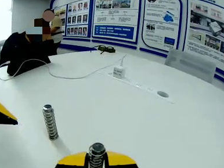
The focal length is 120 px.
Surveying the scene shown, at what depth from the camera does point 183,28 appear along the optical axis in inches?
61.97

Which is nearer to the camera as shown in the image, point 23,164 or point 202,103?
point 23,164

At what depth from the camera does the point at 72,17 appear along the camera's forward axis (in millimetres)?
2997

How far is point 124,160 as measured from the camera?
0.265ft

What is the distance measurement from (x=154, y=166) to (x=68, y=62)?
587 millimetres

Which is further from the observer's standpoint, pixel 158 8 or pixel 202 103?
pixel 158 8

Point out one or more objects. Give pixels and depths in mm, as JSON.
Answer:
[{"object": "white power strip", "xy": [141, 84], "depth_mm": 421}]

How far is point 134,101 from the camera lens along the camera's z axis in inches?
11.87

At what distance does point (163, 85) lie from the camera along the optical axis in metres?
0.444

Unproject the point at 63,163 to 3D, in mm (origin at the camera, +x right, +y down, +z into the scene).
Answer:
(-33, 57, 69)

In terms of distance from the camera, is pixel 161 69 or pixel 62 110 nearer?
pixel 62 110

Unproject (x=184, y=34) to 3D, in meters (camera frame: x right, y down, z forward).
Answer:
(1.180, -0.812, 1.585)

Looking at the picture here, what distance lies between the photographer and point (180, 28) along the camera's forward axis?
1.603 metres

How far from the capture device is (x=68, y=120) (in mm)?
203

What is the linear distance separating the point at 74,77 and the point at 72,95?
12.4cm

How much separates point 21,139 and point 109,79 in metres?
0.328

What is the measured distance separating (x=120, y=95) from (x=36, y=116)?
213 mm

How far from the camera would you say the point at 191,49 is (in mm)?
1589
